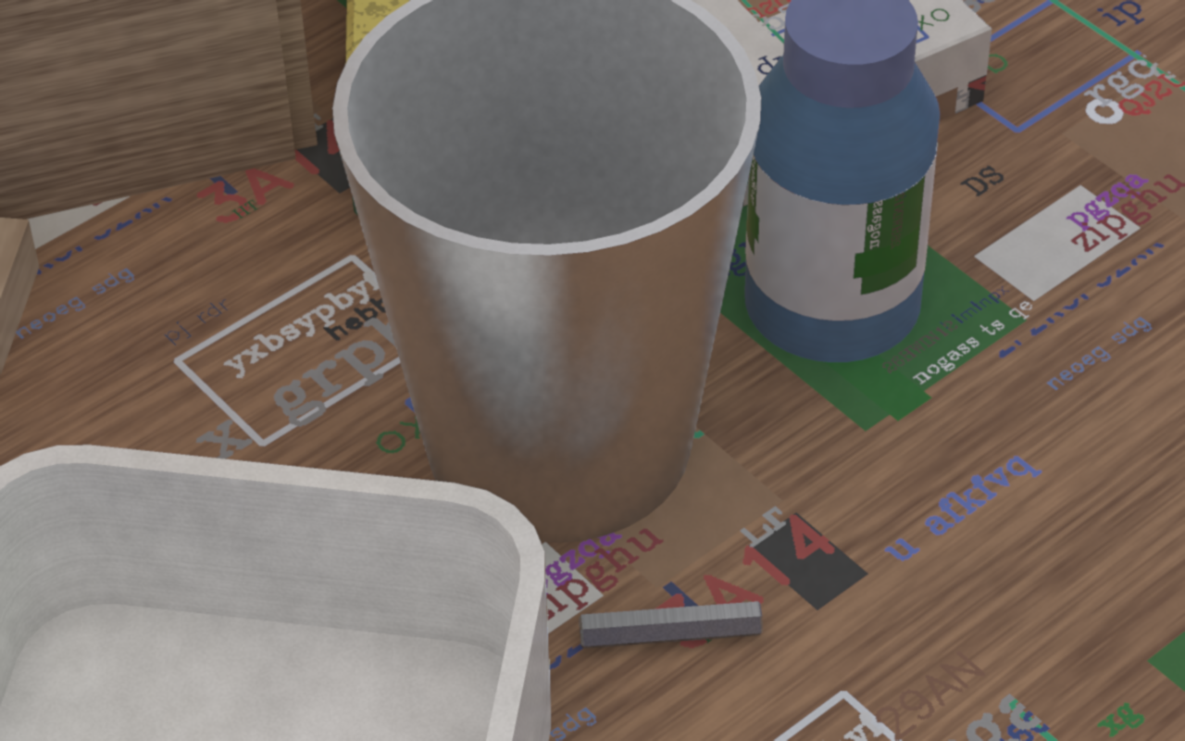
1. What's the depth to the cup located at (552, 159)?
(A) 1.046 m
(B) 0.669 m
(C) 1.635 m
B
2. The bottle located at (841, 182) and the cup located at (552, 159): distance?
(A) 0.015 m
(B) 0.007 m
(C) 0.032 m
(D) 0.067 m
D
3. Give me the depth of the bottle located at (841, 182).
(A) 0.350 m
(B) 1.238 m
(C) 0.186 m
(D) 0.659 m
D
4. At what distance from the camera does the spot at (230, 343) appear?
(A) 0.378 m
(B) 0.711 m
B
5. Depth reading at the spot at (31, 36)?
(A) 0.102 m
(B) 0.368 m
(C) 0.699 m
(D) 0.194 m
C
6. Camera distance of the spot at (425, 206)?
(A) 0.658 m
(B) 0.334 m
A
